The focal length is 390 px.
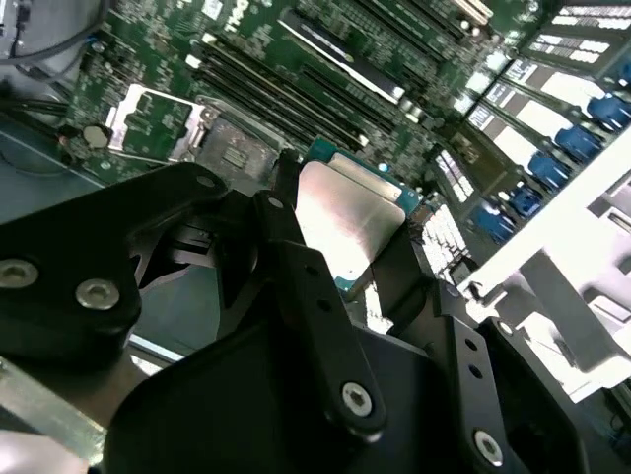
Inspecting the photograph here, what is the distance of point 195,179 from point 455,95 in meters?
0.270

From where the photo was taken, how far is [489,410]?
2.91 inches

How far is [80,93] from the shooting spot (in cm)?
32.8

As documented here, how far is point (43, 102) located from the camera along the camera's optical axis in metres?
0.342

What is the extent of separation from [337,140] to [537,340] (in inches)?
13.50

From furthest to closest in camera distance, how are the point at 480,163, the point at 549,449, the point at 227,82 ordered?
the point at 227,82
the point at 480,163
the point at 549,449

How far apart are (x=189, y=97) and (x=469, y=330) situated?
0.302 metres

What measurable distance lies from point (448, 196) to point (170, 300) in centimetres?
22.6

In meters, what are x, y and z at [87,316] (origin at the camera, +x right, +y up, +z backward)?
(-0.034, -0.012, -0.059)

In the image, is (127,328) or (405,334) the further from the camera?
(405,334)

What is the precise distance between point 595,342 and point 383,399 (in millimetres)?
314

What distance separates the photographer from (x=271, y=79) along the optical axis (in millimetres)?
312

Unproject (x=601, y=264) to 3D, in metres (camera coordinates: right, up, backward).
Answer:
(0.297, -0.030, -0.399)

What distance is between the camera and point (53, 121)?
0.359 meters

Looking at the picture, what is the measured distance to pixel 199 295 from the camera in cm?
33.2

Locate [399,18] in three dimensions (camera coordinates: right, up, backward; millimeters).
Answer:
(63, 160, -286)

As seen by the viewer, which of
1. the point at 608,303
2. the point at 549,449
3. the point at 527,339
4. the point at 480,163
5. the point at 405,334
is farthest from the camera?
the point at 527,339

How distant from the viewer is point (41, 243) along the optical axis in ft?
0.217

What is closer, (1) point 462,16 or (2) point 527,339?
(1) point 462,16

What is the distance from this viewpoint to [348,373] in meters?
0.065

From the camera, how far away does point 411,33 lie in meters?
0.290

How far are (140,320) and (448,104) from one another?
28.8 centimetres

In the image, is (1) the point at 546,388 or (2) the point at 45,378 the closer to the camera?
(2) the point at 45,378
